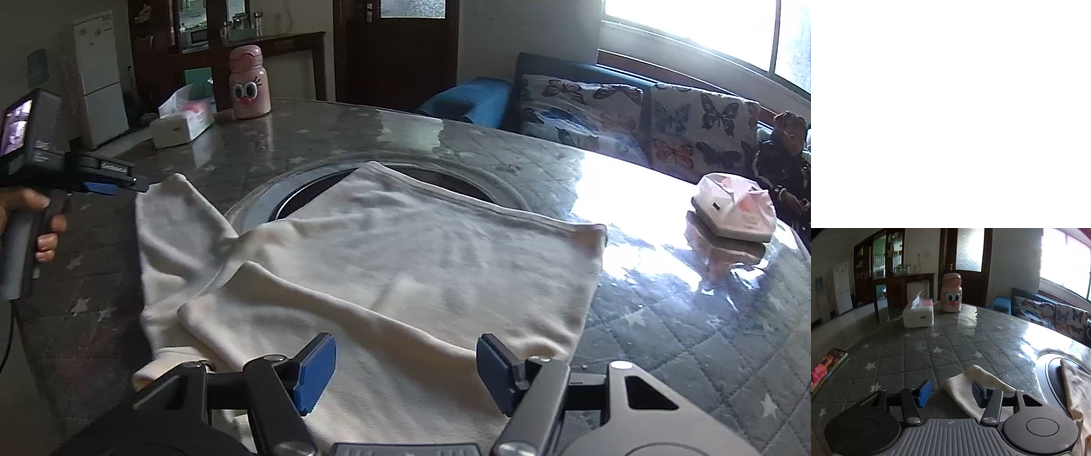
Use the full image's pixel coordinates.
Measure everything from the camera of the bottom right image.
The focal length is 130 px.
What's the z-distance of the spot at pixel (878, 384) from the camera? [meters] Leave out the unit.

0.189

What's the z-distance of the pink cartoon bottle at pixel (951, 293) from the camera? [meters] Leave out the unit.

0.434

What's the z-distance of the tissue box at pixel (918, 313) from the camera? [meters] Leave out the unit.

0.335

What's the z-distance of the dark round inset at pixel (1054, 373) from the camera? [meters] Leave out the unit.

0.232

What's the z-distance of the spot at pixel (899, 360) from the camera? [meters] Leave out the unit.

0.242

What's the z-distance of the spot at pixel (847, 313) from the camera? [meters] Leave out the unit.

2.581

